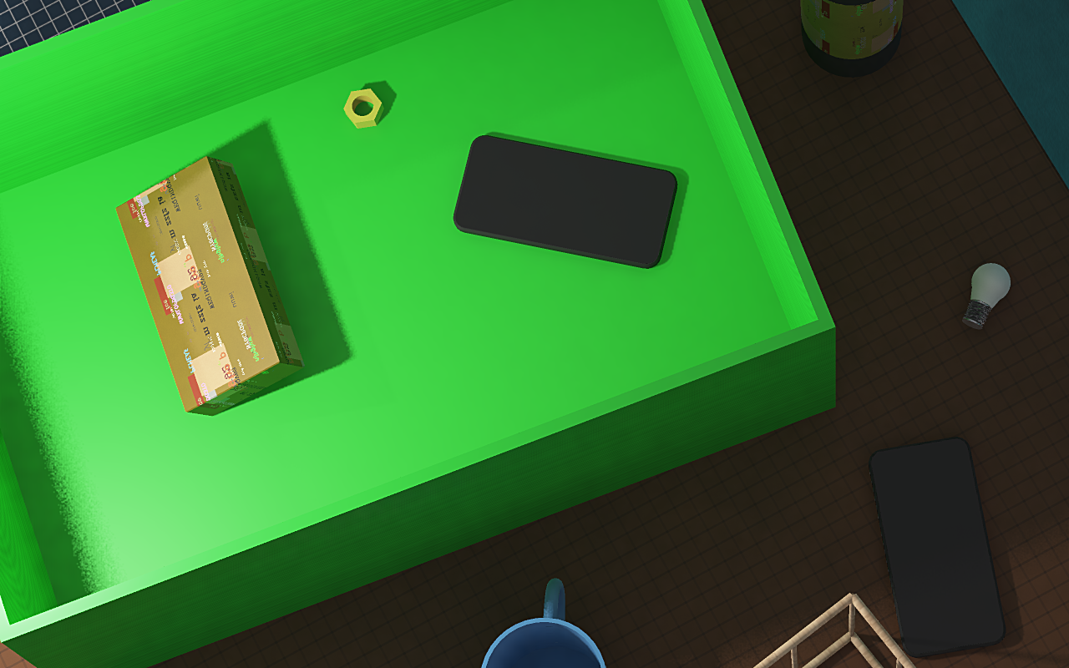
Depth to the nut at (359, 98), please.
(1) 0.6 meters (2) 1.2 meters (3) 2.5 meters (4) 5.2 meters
3

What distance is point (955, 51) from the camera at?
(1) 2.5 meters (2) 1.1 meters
1

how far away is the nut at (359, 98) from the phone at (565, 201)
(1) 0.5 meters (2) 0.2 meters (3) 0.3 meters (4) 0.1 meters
2

